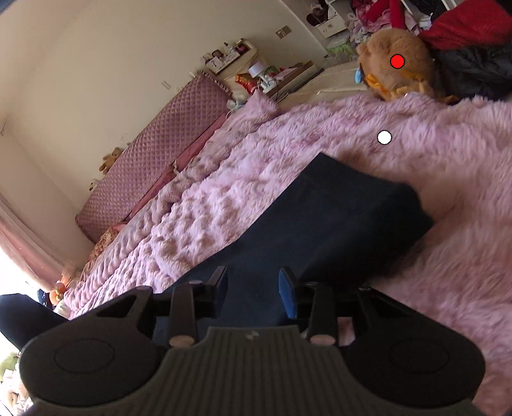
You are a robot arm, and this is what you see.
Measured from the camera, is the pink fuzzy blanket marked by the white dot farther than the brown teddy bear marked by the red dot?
Nope
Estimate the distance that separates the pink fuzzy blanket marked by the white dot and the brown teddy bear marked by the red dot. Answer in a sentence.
I'd say 0.22 metres.
